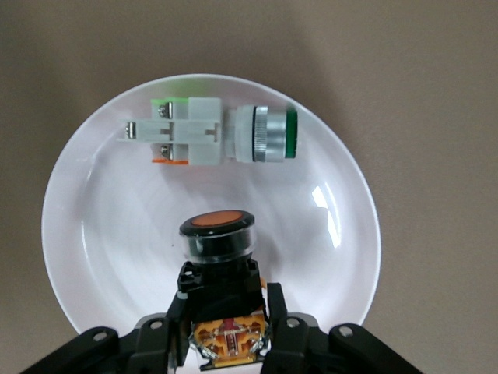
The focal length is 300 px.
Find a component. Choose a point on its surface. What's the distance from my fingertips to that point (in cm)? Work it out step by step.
Where the fingertips would meet: at (230, 298), depth ~ 16.4 cm
Component: at (192, 132), depth ~ 13.3 cm
Forward = object depth - fingertip depth = 13.3 - 16.4 = -3.1 cm
Right of the fingertips ~ -1.5 cm
Down from the fingertips ~ -8.4 cm
Straight-line distance = sqrt(forward**2 + right**2 + down**2) = sqrt((-3.1)**2 + (-1.5)**2 + (-8.4)**2) = 9.1 cm
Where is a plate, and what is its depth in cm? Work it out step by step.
Pixel: (117, 206)
Opposite edges: (44, 206), (373, 201)
Span in pixels = sqrt((373 - 44)**2 + (206 - 201)**2) = 329 px
True span ~ 17.8 cm
Distance from the camera = focal length * true span / span in pixels = 300 * 17.8 / 329 = 16.2 cm
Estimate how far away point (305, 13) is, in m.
0.153
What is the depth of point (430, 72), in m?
0.152
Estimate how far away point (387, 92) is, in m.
0.156
